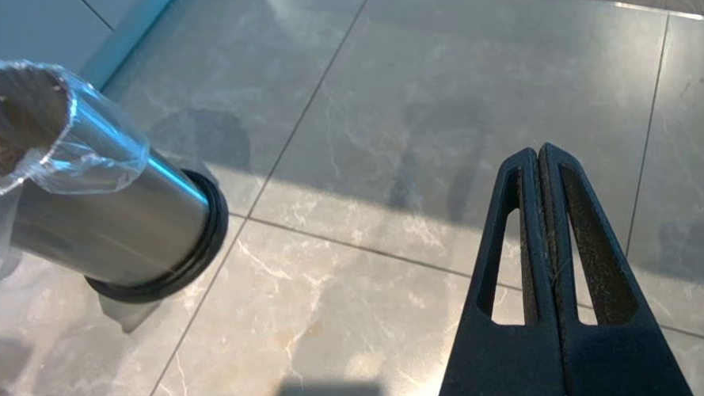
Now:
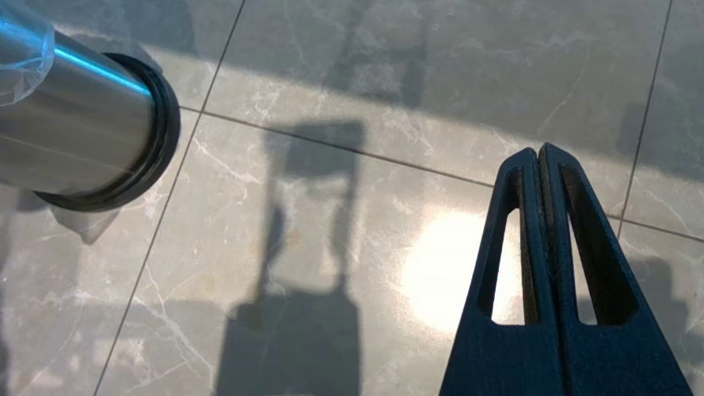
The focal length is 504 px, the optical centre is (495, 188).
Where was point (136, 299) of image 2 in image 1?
[161, 386]
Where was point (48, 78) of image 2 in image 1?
[140, 175]
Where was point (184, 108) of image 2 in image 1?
[232, 214]
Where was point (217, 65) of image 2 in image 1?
[265, 179]
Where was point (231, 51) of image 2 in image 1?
[279, 168]
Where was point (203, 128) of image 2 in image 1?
[246, 231]
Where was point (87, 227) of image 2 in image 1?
[129, 317]
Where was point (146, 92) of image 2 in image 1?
[203, 199]
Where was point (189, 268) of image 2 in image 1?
[216, 356]
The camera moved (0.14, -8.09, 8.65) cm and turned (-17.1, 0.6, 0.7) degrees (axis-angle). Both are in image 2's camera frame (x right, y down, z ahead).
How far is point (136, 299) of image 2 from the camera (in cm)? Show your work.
Match in image 1: (161, 386)
Lens distortion: small
With the camera's turn undone = (161, 386) rotated by (17.1, -0.6, -0.7) degrees = (178, 231)
Disparity in y = 231 - 299 = -68 px
Pixels from centre = 231 - 188 = 43 px
Depth = (focal length * move down - pixels from centre * move ahead) / disparity = (504 * (-8.09) - 43 * 8.65) / (-68) = (-4077.36 - 371.95) / (-68) = -4449.31 / (-68) = 65.4 cm
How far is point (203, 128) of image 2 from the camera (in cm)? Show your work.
Match in image 1: (246, 231)
Lens distortion: small
With the camera's turn undone = (246, 231) rotated by (17.1, -0.6, -0.7) degrees = (234, 82)
Disparity in y = 82 - 128 = -46 px
Pixels from centre = 82 - 188 = -106 px
Depth = (focal length * move down - pixels from centre * move ahead) / disparity = (504 * (-8.09) - (-106) * 8.65) / (-46) = (-4077.36 - (-916.9)) / (-46) = -3160.46 / (-46) = 68.7 cm
